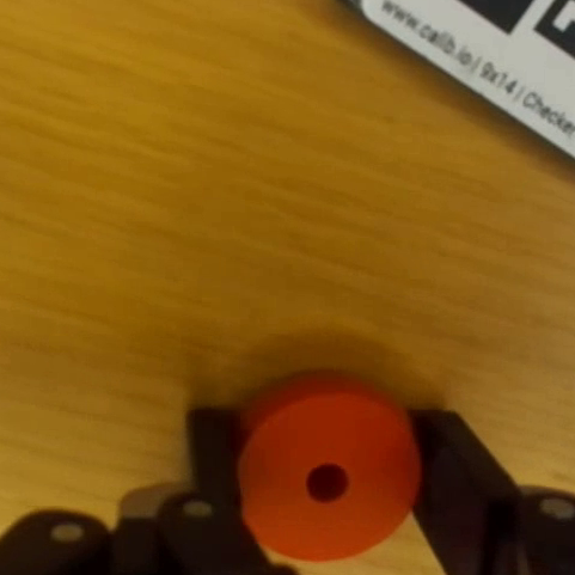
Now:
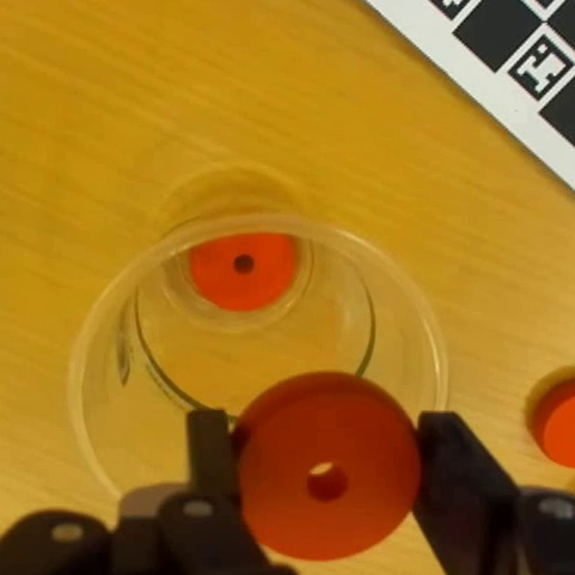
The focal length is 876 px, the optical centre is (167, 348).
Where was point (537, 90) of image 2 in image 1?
out of view
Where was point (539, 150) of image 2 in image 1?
out of view
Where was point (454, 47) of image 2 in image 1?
out of view
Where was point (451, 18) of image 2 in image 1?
out of view
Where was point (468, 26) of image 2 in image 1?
out of view
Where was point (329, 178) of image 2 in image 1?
out of view
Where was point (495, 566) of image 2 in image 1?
on the gripper
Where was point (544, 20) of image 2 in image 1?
out of view
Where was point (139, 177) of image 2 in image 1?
out of view
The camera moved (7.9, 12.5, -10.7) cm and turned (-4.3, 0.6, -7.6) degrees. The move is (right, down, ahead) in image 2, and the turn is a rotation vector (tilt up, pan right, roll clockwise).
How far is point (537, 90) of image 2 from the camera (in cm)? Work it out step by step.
In image 1: out of view, so can't triangulate
Estimated depth ~ 28.3 cm
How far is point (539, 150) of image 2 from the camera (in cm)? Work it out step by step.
In image 1: out of view, so can't triangulate
Estimated depth ~ 29.2 cm
